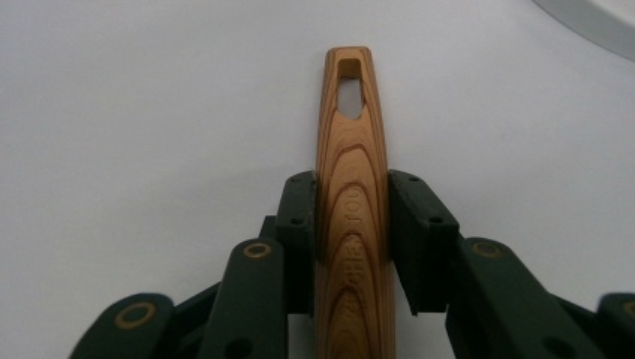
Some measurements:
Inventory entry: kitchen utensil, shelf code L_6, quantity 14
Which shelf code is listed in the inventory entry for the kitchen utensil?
The shelf code listed is L_6.
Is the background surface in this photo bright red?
No, it's whitish
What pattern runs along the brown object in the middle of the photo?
Curved wood grain lines
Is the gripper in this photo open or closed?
Closed on an object
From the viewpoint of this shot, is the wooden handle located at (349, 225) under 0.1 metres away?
Yes
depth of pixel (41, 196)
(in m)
0.110 metres
